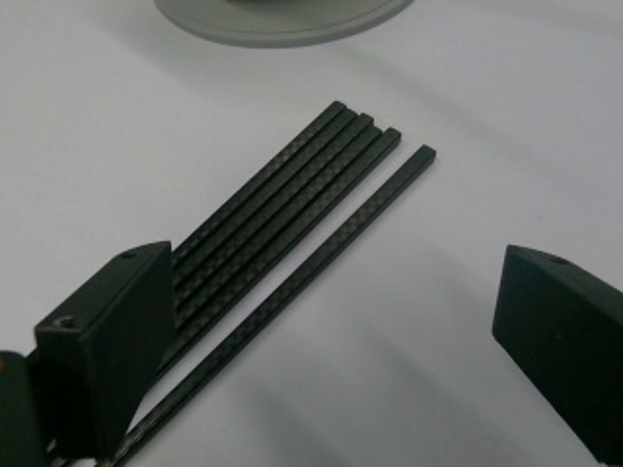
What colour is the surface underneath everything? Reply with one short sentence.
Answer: The surface is a pale greyish white.
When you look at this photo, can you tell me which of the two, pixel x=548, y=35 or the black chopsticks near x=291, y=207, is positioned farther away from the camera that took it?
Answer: pixel x=548, y=35
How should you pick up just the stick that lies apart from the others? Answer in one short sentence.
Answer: Close your jaws gently across its narrow width, keeping clear of the neighbouring sticks.
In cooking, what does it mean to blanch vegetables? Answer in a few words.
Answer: Boil briefly, then cool quickly
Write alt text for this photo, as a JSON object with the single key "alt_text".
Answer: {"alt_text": "Several slim, dark sticks lying diagonally on a pale surface, seen between the black jaws of a gripper"}
